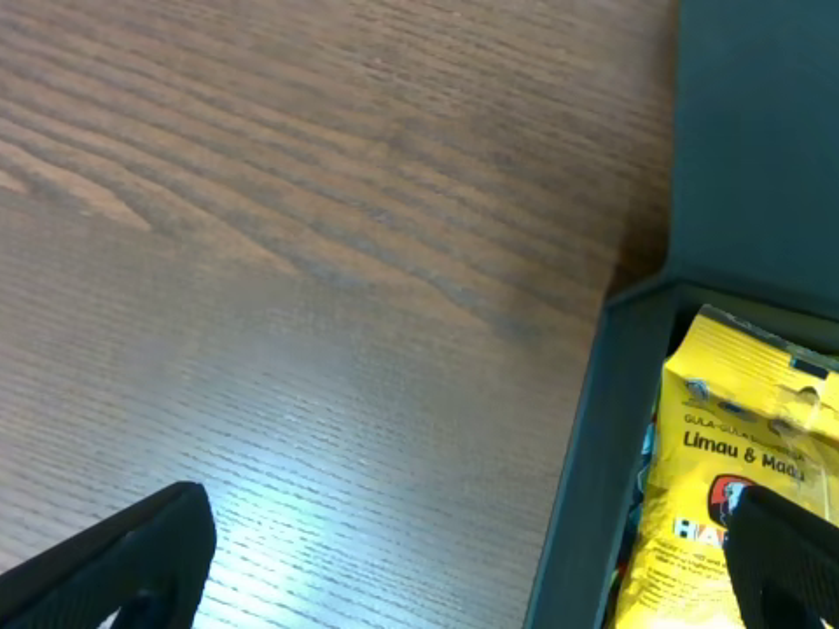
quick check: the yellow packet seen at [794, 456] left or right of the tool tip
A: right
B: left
A
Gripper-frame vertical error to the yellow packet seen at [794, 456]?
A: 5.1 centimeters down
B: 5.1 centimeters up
A
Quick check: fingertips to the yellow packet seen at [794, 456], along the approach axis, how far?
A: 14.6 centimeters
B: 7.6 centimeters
B
